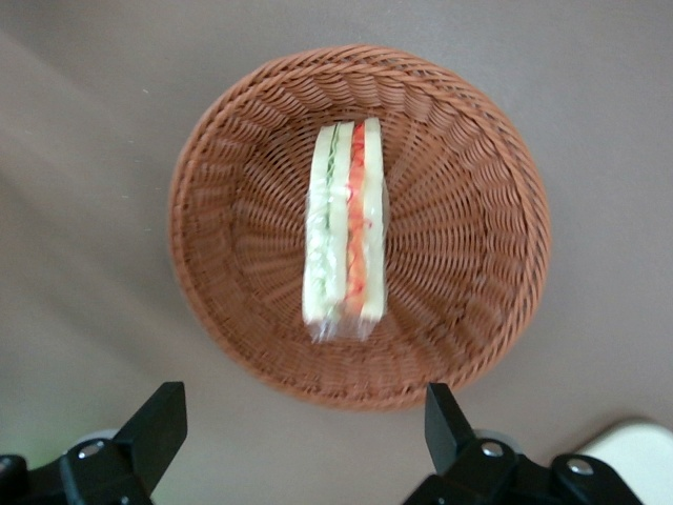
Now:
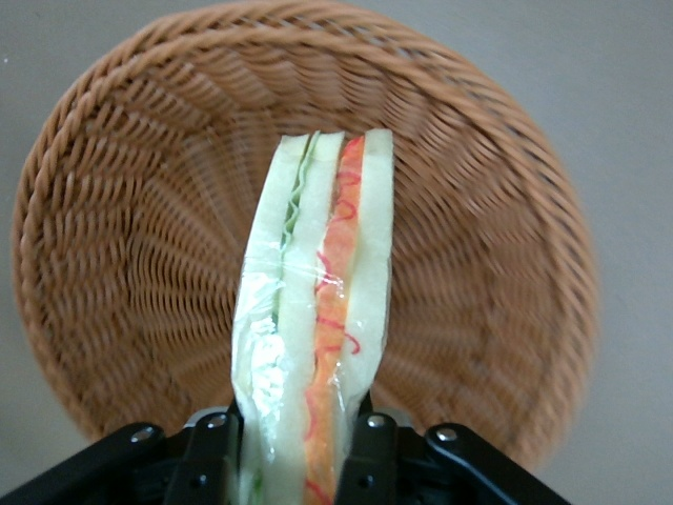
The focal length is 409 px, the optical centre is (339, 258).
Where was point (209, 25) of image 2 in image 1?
[297, 64]
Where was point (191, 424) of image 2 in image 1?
on the gripper
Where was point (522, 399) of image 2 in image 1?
[508, 290]
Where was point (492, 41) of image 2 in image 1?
[475, 52]
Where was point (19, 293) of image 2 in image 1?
[174, 244]
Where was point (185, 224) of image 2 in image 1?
[273, 192]
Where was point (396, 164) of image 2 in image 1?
[415, 140]
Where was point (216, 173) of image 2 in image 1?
[293, 155]
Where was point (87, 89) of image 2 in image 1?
[220, 109]
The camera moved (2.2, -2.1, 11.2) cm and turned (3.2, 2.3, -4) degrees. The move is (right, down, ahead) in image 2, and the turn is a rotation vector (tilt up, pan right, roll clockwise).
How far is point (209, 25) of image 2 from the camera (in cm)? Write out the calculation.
Same point in image 1: (297, 64)
Lens distortion: small
With the camera's turn undone = (297, 64) rotated by (-3.2, -2.3, 4) degrees = (294, 88)
Parallax in x = 294 − 209 = 85 px
Pixels from centre = 294 − 339 = -45 px
Depth = (focal length × move right − pixels from centre × move ahead) / parallax = (409 × 2.2 − (-45) × 11.2) / 85 = (899.8 − (-504)) / 85 = 1403.8 / 85 = 16.5 cm
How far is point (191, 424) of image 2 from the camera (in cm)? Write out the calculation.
Same point in image 1: it moves with the camera, so can't triangulate
Depth ≈ 11.9 cm
